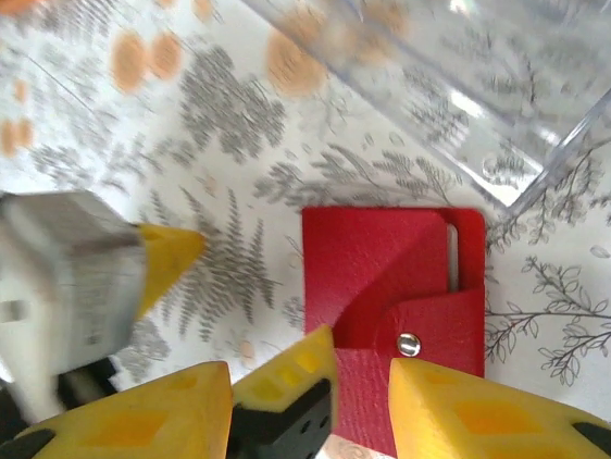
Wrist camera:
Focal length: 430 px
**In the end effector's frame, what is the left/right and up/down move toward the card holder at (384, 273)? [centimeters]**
right: 3.2 cm, down: 2.5 cm

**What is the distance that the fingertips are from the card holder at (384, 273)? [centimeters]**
9.1 cm

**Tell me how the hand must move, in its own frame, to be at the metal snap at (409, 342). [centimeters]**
right: 4.1 cm, down: 4.6 cm, forward: 6.4 cm

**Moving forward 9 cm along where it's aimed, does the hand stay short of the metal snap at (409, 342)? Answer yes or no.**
no

